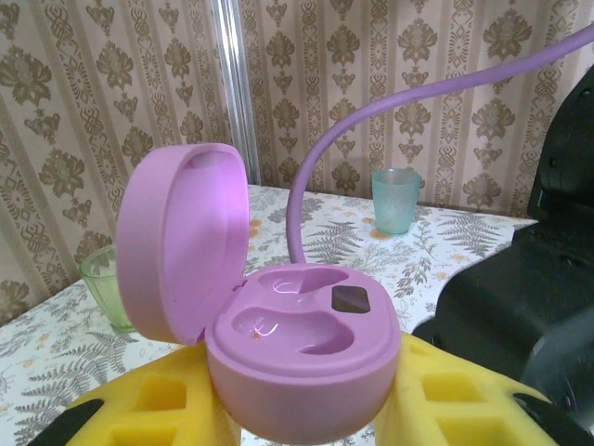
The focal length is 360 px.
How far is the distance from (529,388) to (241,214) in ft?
0.26

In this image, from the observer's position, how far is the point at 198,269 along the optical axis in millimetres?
90

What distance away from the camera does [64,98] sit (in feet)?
1.72

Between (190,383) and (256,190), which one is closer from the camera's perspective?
(190,383)

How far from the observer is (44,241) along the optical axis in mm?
526

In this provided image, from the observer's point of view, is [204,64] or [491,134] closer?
[491,134]

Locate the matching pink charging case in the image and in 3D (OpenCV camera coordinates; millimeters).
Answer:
(306, 362), at (1, 23, 58)

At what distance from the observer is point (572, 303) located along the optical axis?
112 millimetres

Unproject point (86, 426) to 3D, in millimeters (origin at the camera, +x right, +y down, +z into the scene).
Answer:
(-33, 31, 55)

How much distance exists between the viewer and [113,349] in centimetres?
42.5

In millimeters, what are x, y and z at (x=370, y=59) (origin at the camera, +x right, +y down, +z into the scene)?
(136, -314, 691)

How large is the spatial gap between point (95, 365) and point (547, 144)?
0.46 metres

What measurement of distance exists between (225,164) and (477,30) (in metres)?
0.66

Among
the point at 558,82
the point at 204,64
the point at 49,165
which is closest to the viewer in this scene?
the point at 49,165

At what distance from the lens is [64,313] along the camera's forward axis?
493 mm

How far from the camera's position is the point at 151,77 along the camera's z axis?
0.65 m

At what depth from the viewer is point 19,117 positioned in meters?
0.48

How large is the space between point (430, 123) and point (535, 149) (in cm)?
18.6
